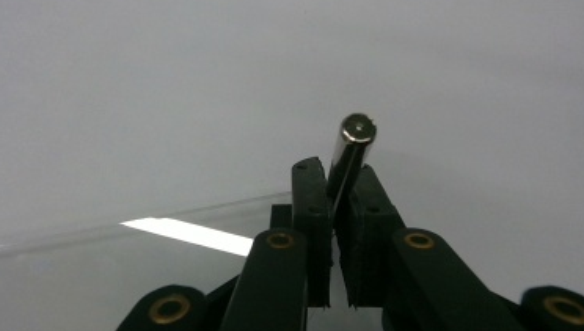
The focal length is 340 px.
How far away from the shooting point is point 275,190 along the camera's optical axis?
12.5 centimetres

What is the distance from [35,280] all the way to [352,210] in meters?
0.11

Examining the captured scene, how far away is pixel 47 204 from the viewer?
124mm

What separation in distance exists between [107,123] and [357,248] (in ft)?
0.37

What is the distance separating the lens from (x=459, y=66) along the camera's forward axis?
0.492 feet

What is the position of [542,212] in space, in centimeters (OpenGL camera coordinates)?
(9.2, -1.7, -12.2)

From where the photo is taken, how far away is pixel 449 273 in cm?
6.1

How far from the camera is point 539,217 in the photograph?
12.2 cm

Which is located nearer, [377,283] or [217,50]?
[377,283]

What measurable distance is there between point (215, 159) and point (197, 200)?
0.02 m

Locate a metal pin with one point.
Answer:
(352, 145)

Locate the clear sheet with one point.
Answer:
(123, 289)

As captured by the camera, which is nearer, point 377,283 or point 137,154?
point 377,283

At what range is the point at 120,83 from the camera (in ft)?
0.48

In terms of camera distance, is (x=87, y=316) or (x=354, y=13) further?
(x=354, y=13)

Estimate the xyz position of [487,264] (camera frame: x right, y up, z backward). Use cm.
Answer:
(6.7, -3.4, -11.5)

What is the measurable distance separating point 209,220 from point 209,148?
29 mm

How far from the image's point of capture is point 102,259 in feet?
0.38

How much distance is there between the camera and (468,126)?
13.7 cm
